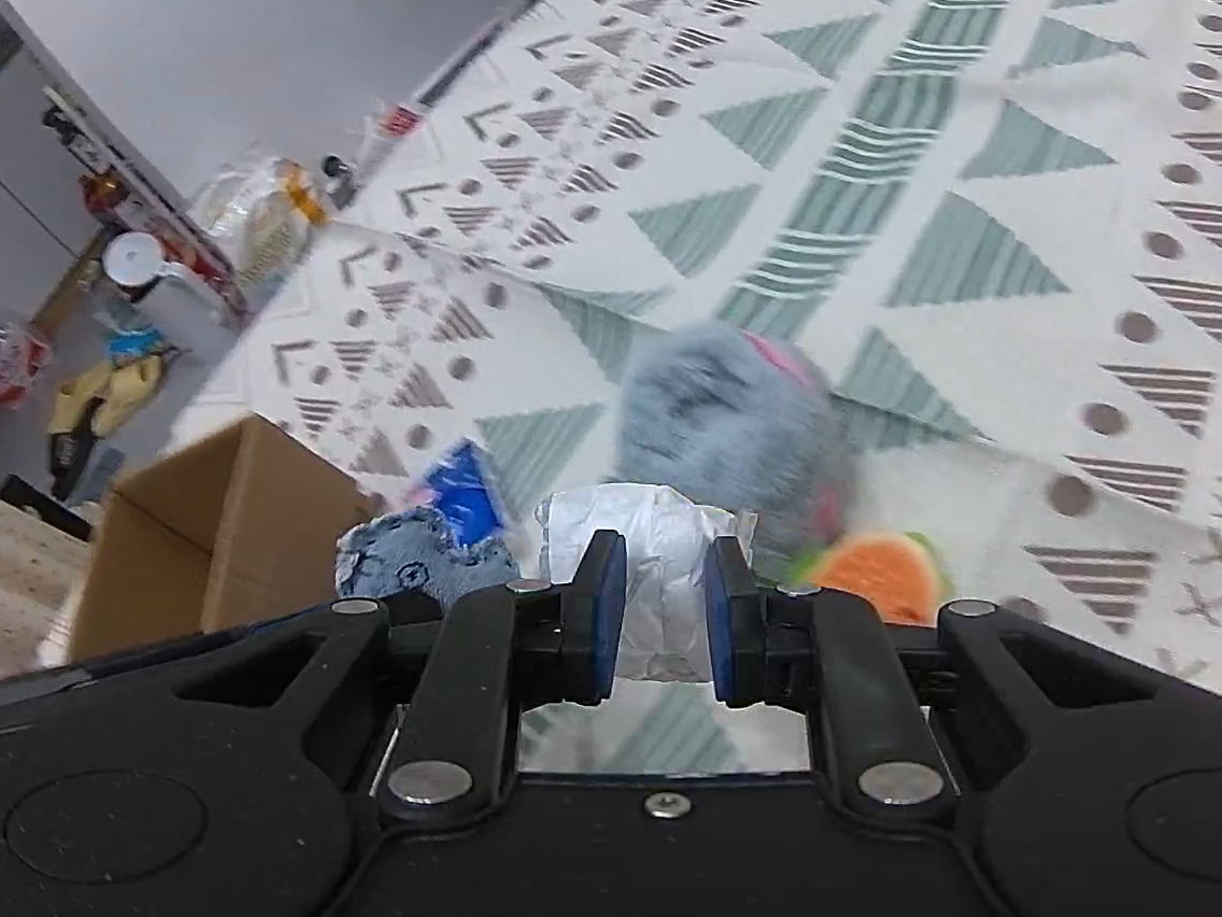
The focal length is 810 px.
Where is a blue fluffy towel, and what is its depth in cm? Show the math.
Position in the image: (725, 412)
Edges: (629, 375), (849, 485)
Size in the image = √((849 - 629)² + (485 - 375)²) = 246 px
Real size ≈ 9.0 cm
Distance = focal length × real size / size in the image = 810 × 9.0 / 246 = 29.6 cm
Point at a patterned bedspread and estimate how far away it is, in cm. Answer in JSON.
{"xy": [1095, 213], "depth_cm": 32.1}
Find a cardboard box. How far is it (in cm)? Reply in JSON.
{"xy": [199, 549], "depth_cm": 44.0}
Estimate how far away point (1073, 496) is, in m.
0.25
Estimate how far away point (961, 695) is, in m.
0.08
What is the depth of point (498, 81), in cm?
62.8
